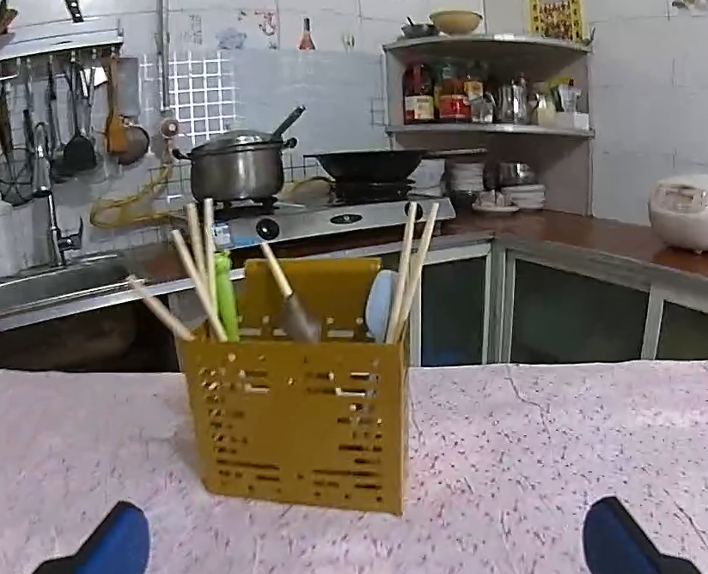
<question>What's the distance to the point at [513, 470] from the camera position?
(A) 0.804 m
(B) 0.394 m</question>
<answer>(B) 0.394 m</answer>
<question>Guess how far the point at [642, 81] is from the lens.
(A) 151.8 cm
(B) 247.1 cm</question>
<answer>(A) 151.8 cm</answer>
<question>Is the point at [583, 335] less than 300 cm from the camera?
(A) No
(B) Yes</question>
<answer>(B) Yes</answer>
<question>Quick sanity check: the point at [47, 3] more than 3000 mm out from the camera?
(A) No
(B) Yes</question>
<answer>(A) No</answer>
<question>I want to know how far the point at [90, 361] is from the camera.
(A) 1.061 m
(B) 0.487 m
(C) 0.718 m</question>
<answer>(A) 1.061 m</answer>
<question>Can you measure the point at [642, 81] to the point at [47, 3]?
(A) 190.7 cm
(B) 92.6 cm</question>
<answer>(A) 190.7 cm</answer>
